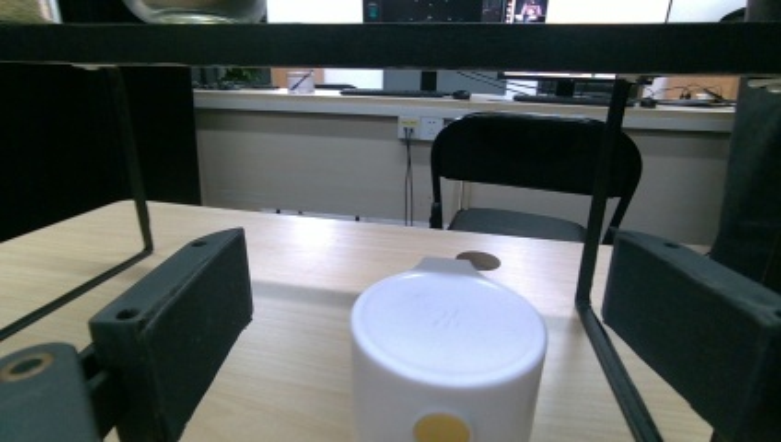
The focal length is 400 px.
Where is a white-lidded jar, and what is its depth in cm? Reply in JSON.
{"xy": [452, 336], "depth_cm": 11.4}
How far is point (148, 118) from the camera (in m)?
1.297
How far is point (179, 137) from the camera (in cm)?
136.2
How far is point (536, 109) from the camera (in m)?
1.422
